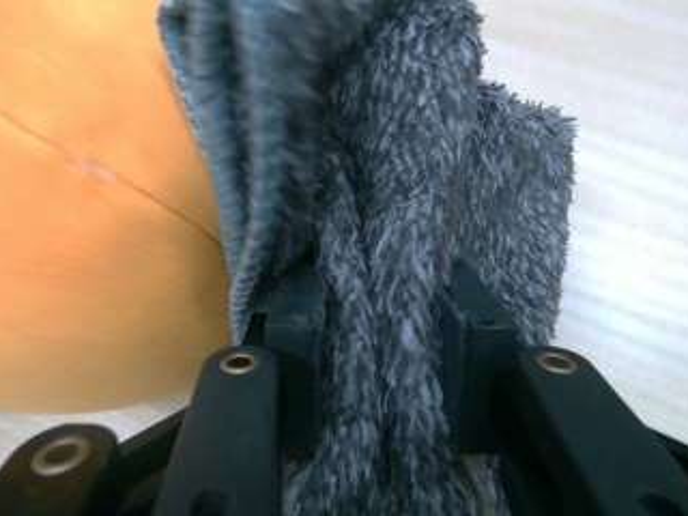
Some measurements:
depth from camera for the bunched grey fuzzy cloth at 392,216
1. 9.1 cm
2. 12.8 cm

1

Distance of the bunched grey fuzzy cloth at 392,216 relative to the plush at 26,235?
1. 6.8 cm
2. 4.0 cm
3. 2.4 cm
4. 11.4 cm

1

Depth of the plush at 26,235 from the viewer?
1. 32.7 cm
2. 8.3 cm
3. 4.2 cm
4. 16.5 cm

2

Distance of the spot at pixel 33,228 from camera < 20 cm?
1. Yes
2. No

1

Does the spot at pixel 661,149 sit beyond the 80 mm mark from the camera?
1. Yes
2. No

1

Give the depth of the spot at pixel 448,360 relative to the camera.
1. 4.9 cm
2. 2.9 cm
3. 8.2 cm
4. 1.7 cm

3

